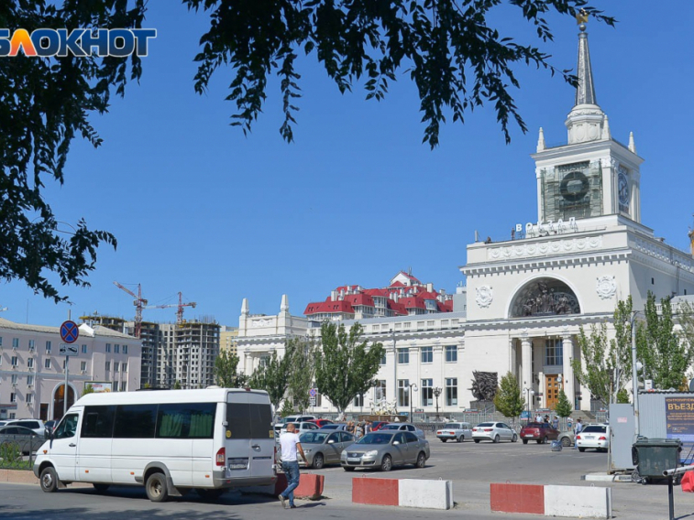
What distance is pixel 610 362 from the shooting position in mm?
62885

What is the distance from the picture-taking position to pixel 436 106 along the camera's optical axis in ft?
20.6

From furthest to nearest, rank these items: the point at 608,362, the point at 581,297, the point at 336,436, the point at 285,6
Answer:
the point at 581,297 → the point at 608,362 → the point at 336,436 → the point at 285,6

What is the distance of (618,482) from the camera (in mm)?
23973

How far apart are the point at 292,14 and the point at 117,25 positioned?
125 cm

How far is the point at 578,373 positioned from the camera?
64697mm

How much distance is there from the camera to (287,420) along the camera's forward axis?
54.5 meters

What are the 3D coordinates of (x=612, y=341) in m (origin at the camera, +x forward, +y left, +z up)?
(61.95, -19.27, -5.95)

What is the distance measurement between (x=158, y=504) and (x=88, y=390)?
5941 cm

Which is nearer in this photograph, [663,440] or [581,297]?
[663,440]

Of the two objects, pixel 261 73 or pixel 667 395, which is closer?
pixel 261 73

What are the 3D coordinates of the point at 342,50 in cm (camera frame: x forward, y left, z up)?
(630, 3, 155)

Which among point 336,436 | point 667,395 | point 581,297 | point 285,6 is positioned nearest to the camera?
point 285,6

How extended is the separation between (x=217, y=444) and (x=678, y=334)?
56983 mm

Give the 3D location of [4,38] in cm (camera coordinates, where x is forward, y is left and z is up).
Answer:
(643, 258, 167)

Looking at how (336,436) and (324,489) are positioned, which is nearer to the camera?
(324,489)

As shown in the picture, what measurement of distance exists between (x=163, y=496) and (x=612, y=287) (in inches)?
2380

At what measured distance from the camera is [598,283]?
7376 cm

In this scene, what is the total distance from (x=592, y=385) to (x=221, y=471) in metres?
48.7

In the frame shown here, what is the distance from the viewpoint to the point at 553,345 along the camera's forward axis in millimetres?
78323

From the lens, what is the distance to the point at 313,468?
103 ft

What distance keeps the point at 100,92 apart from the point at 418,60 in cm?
231

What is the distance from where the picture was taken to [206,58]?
21.1ft
